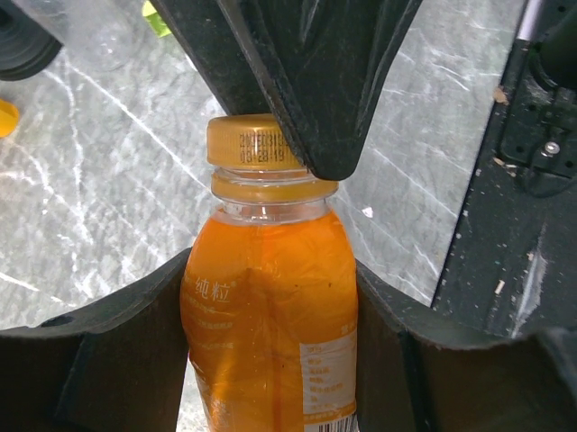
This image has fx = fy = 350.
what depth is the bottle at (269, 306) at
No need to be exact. roughly 10 cm
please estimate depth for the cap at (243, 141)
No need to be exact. roughly 10 cm
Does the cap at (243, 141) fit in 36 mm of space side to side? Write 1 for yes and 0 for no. 1
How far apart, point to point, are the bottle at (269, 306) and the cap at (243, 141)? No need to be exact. roughly 5 cm
